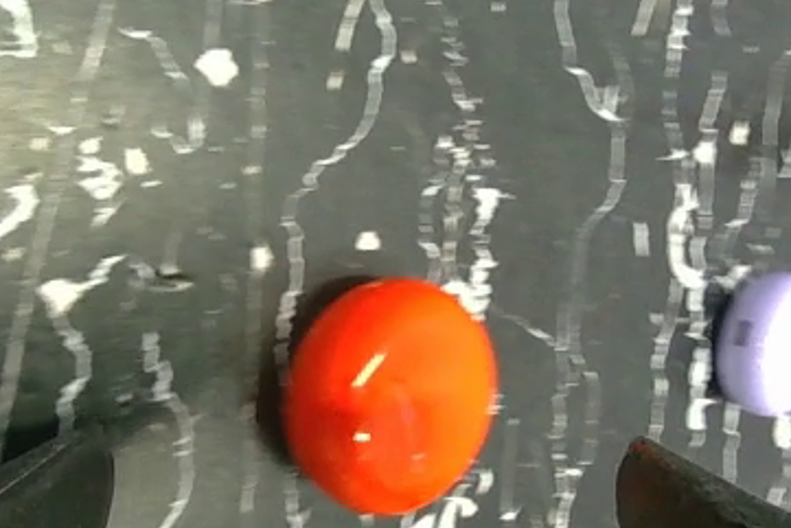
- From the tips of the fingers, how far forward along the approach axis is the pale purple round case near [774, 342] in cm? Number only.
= 9.6
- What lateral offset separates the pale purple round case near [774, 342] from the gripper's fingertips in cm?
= right: 13.2
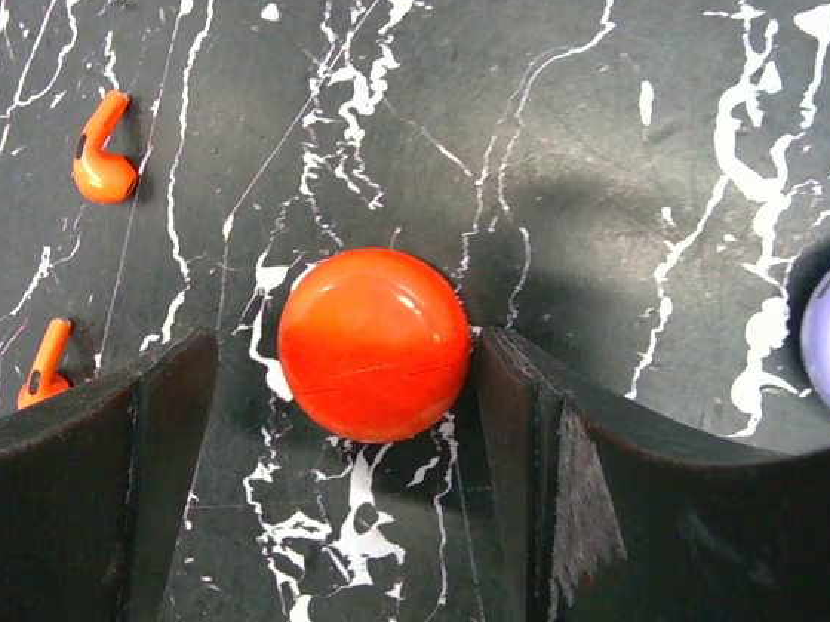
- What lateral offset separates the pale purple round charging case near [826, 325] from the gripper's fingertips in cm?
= right: 10.3
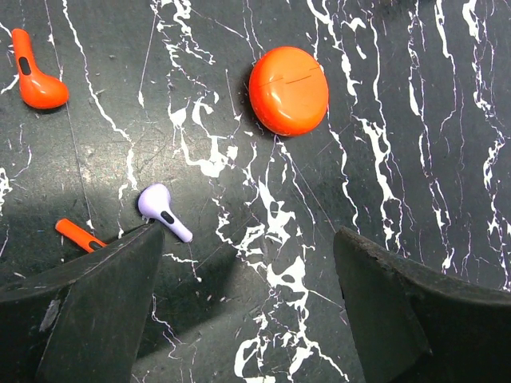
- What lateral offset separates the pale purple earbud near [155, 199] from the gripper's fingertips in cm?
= left: 4.3
